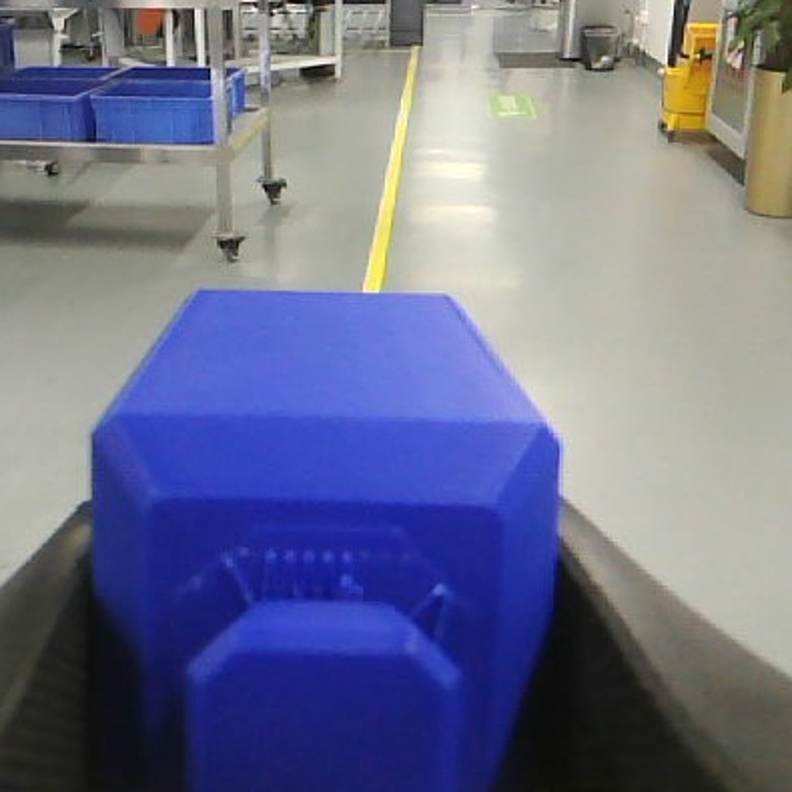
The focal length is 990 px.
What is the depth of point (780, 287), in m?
3.02
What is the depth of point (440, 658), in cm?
8.5
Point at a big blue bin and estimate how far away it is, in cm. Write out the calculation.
Location: (325, 470)
Edges: (95, 564), (554, 564)
Size in pixels = 554 - 95 = 459 px
Real size: about 4.5 cm
Depth = focal length * real size / size in pixels = 990 * 4.5 / 459 = 9.7 cm
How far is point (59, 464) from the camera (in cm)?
211.2
